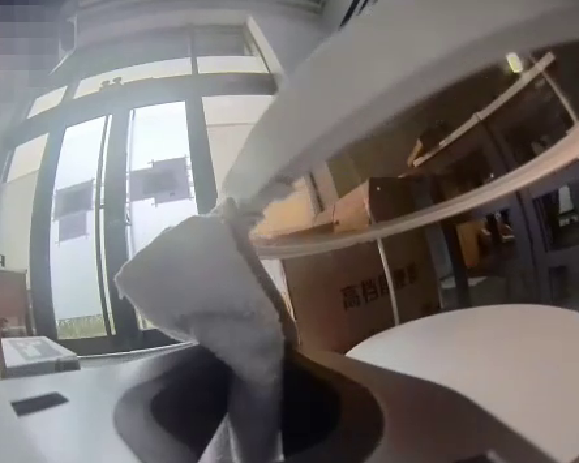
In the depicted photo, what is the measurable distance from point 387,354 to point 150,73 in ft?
10.720

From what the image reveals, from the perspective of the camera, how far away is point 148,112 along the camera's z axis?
1579 millimetres

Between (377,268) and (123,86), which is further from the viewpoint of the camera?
(123,86)

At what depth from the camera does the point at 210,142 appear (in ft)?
5.768

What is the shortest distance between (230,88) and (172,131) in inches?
36.48

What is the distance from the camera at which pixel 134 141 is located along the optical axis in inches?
57.01

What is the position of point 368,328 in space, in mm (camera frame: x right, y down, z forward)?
(266, 307, 594)

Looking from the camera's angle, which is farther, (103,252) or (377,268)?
(103,252)

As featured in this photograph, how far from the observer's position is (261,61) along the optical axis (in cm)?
233.3

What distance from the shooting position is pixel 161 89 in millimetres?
1653

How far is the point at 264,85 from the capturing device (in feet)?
7.129

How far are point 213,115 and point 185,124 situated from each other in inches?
13.14

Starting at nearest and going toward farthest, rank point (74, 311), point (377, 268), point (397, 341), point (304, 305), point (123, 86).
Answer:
point (397, 341)
point (304, 305)
point (377, 268)
point (74, 311)
point (123, 86)

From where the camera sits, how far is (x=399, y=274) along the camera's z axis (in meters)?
0.708

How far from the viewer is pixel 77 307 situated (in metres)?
0.931

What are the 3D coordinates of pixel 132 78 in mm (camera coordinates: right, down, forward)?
(-1839, -1985, 1633)

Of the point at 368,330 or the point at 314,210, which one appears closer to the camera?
the point at 368,330

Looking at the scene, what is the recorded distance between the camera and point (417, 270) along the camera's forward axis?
2.479 feet

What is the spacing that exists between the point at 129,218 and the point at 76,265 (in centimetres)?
62.3

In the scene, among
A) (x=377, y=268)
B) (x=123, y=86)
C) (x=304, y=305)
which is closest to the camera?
(x=304, y=305)

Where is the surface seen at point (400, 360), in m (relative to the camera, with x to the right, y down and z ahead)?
(0.208, 0.223, 0.297)

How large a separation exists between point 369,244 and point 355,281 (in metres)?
0.149

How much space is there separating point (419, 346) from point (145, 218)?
1766mm
